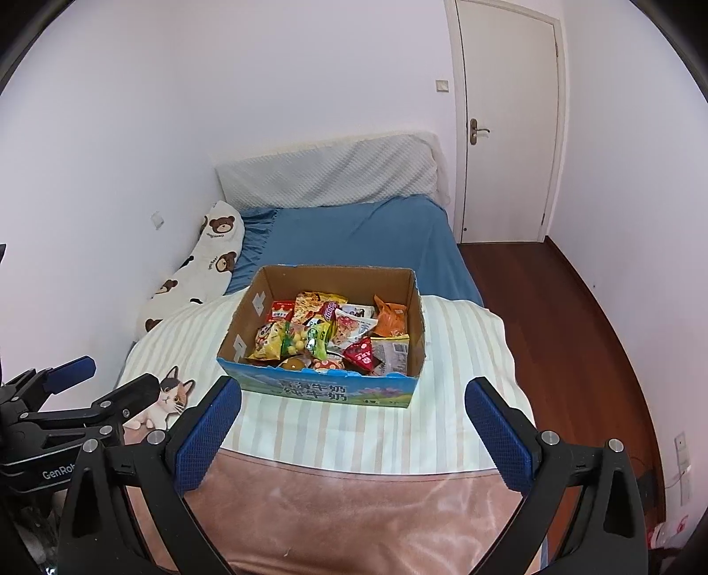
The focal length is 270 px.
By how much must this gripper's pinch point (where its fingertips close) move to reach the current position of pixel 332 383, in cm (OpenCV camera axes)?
(-2.8, 8.3, 24.9)

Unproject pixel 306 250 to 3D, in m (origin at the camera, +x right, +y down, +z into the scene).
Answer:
(-0.226, -0.250, 1.341)

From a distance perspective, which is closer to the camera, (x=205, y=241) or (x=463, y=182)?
(x=205, y=241)

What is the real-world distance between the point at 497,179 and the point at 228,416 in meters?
1.996

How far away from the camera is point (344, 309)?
539 mm

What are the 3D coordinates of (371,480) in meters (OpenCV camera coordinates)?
(0.030, 0.270, 0.345)

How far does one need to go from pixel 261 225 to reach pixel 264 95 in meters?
0.841

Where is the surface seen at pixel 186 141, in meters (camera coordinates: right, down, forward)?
(-0.983, -0.943, 1.196)

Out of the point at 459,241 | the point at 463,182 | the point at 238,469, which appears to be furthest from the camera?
the point at 459,241

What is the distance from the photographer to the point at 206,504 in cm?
31.6

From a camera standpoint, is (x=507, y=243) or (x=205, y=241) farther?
(x=507, y=243)

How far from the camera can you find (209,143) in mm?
1417

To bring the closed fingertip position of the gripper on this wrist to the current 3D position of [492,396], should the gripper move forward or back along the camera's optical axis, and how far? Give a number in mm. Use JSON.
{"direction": "back", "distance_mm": 41}

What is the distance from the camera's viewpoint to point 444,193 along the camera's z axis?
5.384ft

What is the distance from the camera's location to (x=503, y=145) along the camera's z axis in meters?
1.365

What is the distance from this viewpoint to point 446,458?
35.2 centimetres

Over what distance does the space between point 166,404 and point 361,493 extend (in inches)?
16.05

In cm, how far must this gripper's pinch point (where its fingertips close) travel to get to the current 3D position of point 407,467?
32.0

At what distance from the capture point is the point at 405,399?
0.396 m

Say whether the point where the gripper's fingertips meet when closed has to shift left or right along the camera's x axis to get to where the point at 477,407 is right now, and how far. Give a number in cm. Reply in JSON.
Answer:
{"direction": "right", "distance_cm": 4.8}

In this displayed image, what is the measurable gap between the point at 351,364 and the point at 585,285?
1881mm

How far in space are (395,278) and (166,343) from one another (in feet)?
1.789

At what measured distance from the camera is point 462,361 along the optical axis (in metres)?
0.459

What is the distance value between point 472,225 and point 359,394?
1827 millimetres

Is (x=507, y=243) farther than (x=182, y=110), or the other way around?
(x=507, y=243)

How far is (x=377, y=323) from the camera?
0.473 meters

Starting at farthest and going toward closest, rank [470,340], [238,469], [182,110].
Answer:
[182,110]
[470,340]
[238,469]
